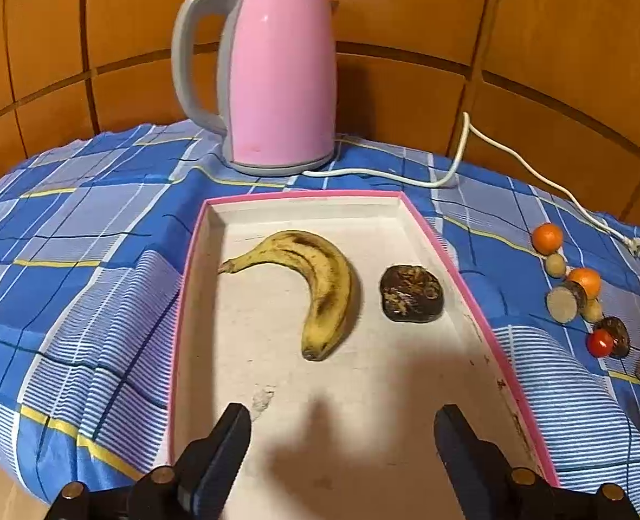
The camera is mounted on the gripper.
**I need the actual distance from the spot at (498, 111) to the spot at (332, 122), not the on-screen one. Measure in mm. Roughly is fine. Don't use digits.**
two hundred eighty-two millimetres

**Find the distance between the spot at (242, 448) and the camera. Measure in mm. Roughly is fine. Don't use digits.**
ninety-two millimetres

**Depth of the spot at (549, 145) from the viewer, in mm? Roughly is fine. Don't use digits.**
four hundred forty-eight millimetres

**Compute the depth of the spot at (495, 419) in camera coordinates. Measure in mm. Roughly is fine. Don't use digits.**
one hundred sixty-three millimetres

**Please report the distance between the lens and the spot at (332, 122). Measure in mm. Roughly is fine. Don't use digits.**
three hundred ninety-five millimetres

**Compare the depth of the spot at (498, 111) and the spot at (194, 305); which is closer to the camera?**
the spot at (194, 305)

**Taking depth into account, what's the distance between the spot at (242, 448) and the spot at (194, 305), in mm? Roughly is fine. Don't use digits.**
one hundred thirty-nine millimetres

